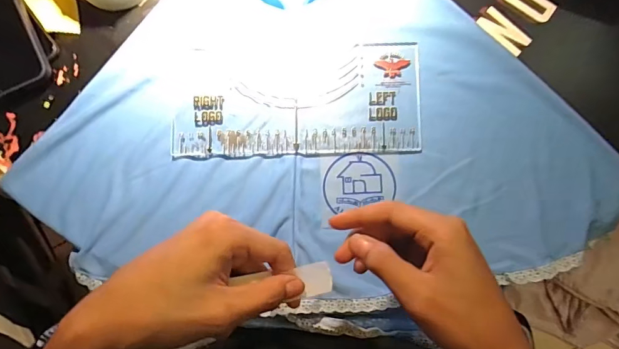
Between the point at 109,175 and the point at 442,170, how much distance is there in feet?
1.141

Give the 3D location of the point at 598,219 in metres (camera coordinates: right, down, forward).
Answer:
(0.289, 0.045, 0.361)

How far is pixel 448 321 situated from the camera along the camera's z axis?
21.7 cm

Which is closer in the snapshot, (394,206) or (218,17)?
(394,206)

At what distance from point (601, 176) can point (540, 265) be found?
10.8 cm

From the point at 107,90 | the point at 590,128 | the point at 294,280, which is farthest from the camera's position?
the point at 107,90

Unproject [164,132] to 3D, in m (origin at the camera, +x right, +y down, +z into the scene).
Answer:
(-0.152, -0.043, 0.406)

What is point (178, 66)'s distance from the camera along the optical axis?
1.361 feet

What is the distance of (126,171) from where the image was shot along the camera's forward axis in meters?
0.407

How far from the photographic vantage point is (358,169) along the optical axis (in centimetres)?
39.1

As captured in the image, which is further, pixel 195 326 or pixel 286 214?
pixel 286 214

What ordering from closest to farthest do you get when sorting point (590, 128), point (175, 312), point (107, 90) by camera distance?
1. point (175, 312)
2. point (590, 128)
3. point (107, 90)

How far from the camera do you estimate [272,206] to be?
0.386m

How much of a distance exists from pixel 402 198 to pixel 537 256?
14.6cm

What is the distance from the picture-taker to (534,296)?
88.2 cm

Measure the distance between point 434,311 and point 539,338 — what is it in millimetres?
900

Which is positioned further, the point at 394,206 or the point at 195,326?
the point at 394,206

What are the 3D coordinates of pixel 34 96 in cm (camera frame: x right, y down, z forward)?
(-29.5, -8.2, 42.5)

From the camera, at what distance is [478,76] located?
0.386m

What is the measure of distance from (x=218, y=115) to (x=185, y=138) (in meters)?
0.042

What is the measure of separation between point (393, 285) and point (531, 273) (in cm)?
20.9

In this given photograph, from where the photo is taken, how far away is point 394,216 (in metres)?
0.253

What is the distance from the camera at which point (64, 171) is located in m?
0.413
